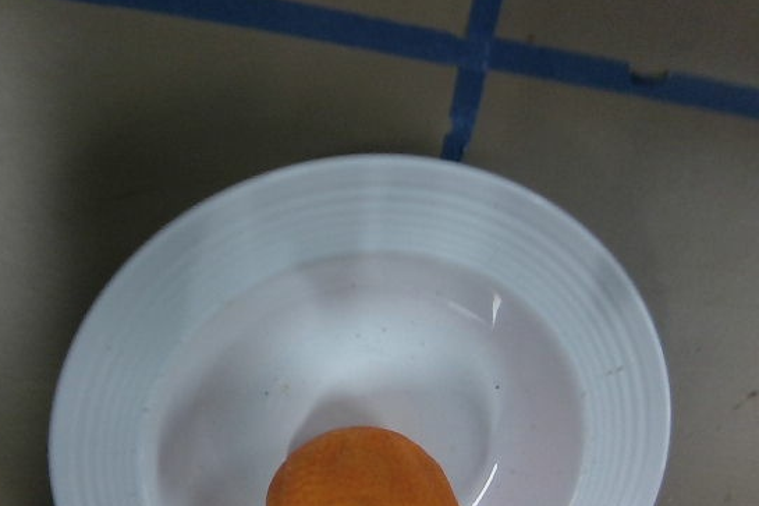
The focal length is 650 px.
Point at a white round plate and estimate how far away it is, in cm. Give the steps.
Position in the image: (411, 296)
Opposite edges: (55, 404), (669, 404)
Apparent span = 669 - 55 = 614 px
Physical span: about 21.6 cm
Distance from the camera = focal length * physical span / apparent span = 650 * 21.6 / 614 = 22.9 cm
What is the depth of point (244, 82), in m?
0.217
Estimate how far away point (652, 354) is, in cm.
22.8
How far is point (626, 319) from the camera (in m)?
0.222
